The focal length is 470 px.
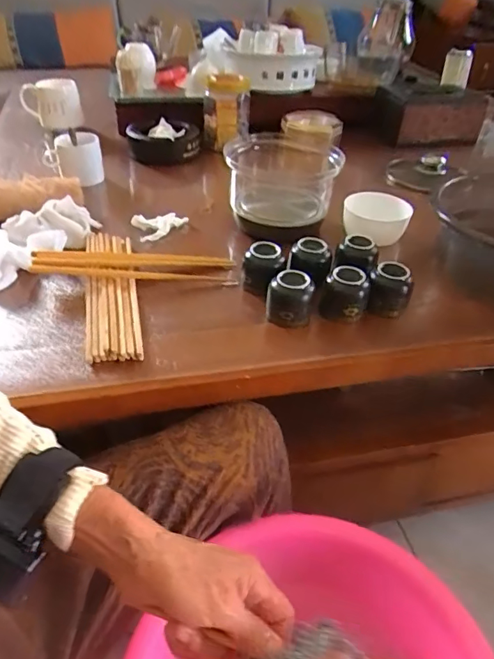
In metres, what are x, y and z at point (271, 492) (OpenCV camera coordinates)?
(0.025, 0.165, 0.473)

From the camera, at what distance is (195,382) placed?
0.462 m

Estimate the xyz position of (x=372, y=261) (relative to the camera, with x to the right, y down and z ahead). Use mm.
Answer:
(159, -85, 604)

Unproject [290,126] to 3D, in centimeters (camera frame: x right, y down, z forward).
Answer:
(9.2, -43.1, 103.1)

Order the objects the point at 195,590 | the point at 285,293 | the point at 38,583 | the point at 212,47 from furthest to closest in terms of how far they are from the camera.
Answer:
the point at 212,47 > the point at 285,293 > the point at 38,583 > the point at 195,590

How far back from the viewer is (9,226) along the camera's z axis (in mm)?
631

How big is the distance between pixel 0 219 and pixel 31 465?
1.585ft

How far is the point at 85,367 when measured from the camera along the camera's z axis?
18.26 inches

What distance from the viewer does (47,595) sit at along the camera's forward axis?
1.248 ft

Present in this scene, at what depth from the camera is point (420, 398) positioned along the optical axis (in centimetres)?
76.8

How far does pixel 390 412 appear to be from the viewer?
2.408 feet

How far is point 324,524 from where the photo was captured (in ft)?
1.581

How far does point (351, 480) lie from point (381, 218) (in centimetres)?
37.5

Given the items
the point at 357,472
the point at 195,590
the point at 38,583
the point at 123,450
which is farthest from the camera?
the point at 357,472

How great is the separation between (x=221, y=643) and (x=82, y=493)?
0.133 metres

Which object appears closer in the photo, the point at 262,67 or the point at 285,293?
the point at 285,293

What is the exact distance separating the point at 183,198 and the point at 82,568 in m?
0.688

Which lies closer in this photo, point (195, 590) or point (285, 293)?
point (195, 590)

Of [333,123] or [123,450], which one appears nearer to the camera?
[123,450]

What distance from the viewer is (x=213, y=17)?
6.292 ft

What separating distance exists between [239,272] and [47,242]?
0.251m

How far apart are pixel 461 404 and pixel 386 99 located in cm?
77.0

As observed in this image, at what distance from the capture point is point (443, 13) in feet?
7.779
